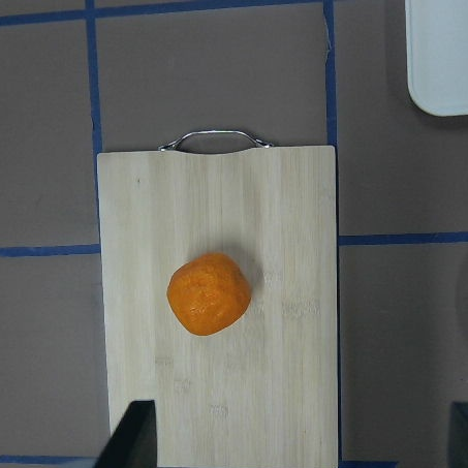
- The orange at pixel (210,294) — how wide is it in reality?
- Close to 7.3 centimetres.
